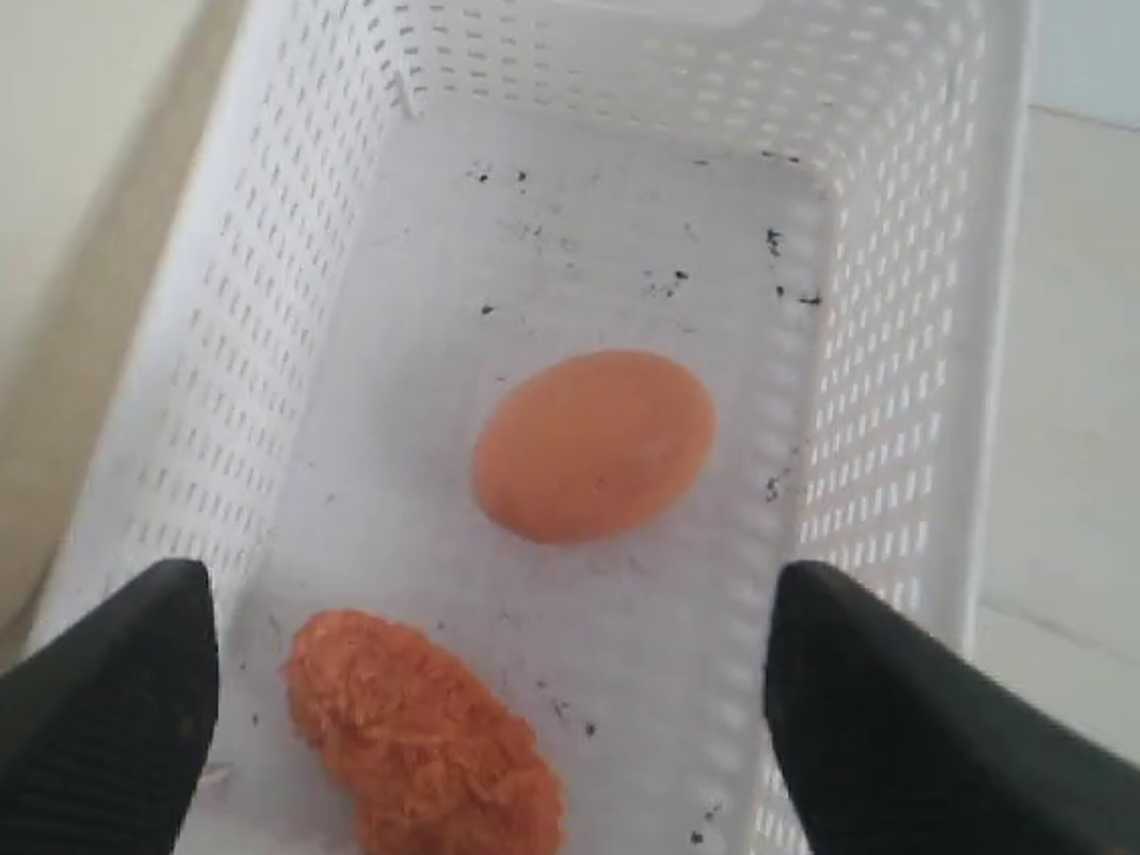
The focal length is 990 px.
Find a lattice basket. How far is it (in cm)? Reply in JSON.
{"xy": [518, 140], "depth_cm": 27.8}
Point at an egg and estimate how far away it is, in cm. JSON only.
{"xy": [595, 445], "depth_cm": 23.3}
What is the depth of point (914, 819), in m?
0.09
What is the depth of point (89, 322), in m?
0.21
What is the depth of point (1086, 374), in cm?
25.9
